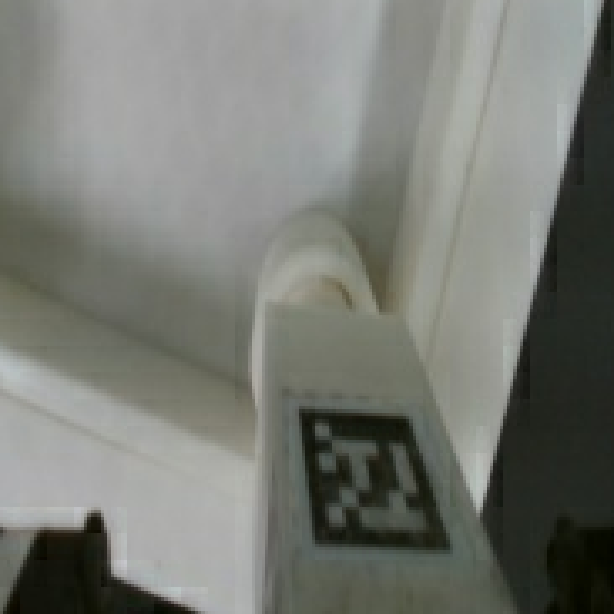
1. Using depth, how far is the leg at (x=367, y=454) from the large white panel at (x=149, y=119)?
The leg at (x=367, y=454) and the large white panel at (x=149, y=119) are 89 mm apart.
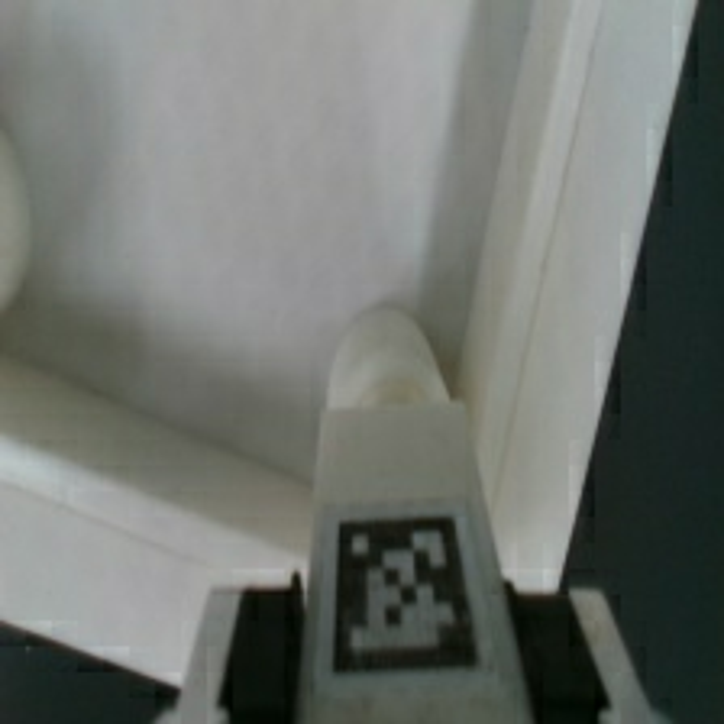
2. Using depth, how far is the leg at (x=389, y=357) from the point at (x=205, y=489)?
The leg at (x=389, y=357) and the point at (x=205, y=489) are 52 mm apart.
